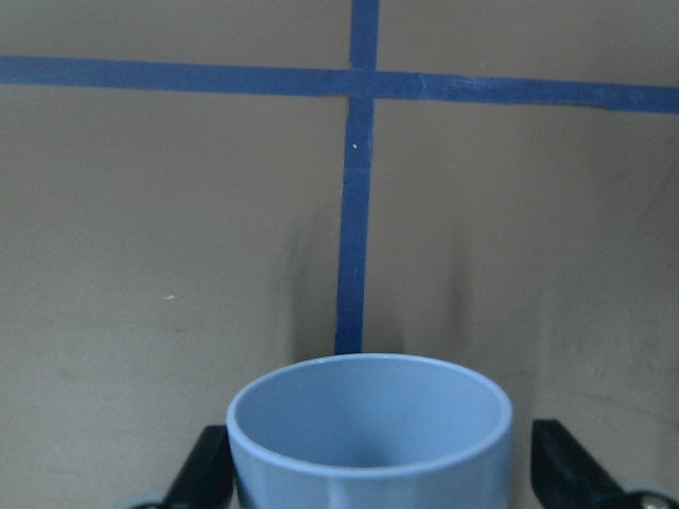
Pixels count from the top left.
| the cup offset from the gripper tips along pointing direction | 1.1 centimetres |
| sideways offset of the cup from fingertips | left: 0.7 centimetres |
